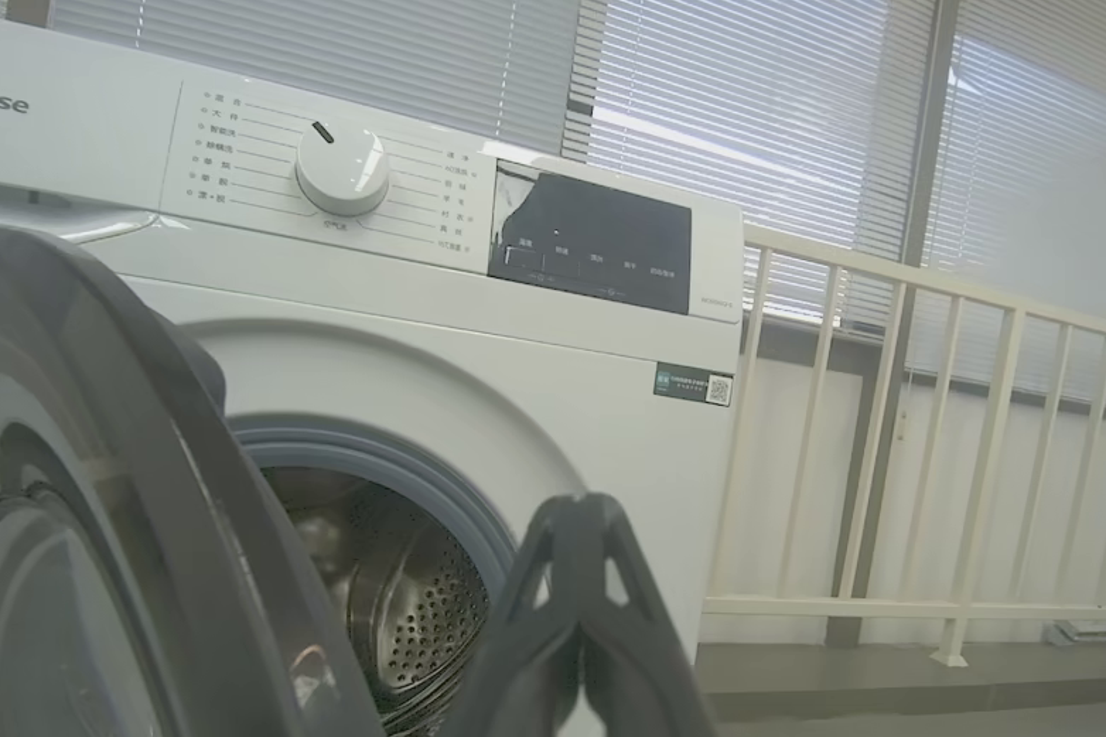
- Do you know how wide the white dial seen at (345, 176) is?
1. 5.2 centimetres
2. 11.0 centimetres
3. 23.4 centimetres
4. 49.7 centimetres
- 1. 5.2 centimetres
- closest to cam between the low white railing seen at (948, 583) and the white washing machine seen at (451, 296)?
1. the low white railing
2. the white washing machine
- 2. the white washing machine
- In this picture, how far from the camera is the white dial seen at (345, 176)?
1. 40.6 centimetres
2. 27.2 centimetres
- 1. 40.6 centimetres
